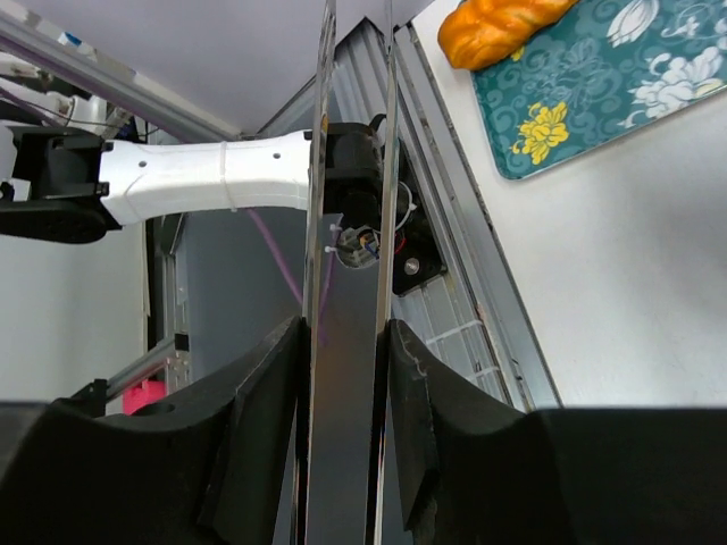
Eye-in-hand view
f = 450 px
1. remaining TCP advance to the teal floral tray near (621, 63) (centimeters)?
Something like 33.1 centimeters.
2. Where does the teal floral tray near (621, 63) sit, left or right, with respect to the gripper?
Right for the teal floral tray near (621, 63).
